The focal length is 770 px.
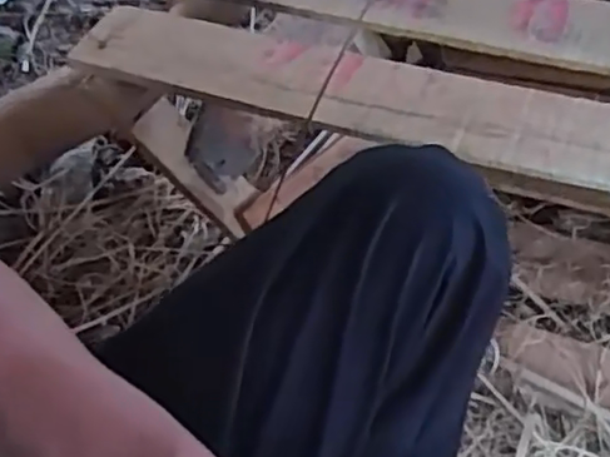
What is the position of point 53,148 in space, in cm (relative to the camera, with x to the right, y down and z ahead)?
(-28.9, -9.5, 90.9)

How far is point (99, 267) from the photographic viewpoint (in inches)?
33.42

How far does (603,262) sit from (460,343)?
446mm

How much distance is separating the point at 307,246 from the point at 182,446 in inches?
4.23

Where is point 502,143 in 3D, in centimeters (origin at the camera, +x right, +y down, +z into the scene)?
(13.2, -5.7, 50.4)

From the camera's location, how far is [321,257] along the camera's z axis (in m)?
0.375

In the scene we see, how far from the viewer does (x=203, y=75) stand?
575mm

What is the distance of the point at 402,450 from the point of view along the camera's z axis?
402 mm

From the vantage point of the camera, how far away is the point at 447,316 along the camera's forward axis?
370 mm

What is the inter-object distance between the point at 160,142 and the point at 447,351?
35.7cm

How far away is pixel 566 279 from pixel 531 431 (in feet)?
0.561

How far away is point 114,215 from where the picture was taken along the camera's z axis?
0.881 m

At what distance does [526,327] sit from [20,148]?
23.11 inches

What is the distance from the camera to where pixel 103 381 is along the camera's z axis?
1.213ft

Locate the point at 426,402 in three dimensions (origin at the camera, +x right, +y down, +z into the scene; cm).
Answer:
(6.2, 8.7, 39.1)

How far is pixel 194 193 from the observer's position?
65.9 cm

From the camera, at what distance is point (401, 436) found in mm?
398

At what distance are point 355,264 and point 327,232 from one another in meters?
0.022
